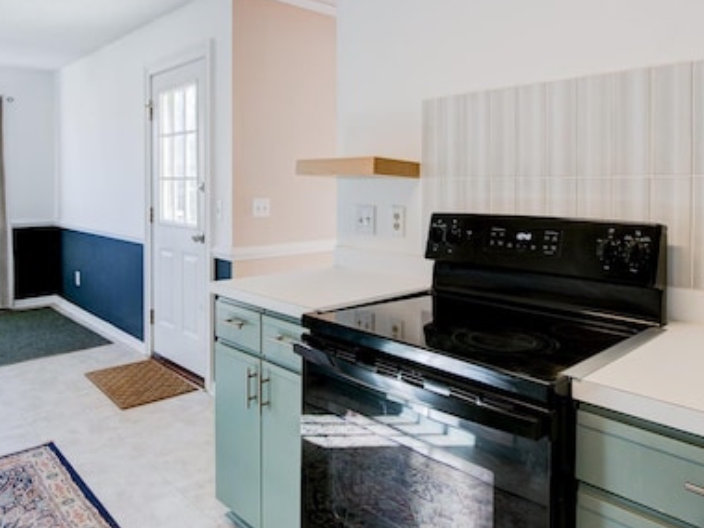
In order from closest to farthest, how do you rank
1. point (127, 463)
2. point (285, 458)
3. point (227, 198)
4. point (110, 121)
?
1. point (285, 458)
2. point (127, 463)
3. point (227, 198)
4. point (110, 121)

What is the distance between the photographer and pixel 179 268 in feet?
12.7

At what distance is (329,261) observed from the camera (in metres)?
3.73

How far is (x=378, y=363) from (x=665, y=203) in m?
0.90

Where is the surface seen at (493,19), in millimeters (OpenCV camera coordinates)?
(488, -845, 1903)

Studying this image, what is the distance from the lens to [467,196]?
2.02 m

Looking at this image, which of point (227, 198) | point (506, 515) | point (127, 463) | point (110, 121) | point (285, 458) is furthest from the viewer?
point (110, 121)

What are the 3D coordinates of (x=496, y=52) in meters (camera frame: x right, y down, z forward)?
(0.50, -0.73, 1.90)

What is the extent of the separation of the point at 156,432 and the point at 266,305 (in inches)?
60.7

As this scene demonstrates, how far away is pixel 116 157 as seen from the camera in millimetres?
4610

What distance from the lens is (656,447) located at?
1.03 metres

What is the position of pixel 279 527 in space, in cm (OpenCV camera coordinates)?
(-23, 83, 193)

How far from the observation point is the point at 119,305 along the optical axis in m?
4.68

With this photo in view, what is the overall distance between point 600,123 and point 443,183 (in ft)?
2.01

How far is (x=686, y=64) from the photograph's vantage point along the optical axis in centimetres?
147

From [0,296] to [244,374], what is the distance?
4709 millimetres

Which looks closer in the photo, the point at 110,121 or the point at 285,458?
the point at 285,458

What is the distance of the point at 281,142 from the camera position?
341 cm

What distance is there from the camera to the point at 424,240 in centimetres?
220

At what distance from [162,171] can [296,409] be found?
2733 mm

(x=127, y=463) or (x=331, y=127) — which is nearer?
(x=127, y=463)

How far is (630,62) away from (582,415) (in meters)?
1.04

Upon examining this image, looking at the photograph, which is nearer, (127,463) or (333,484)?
(333,484)
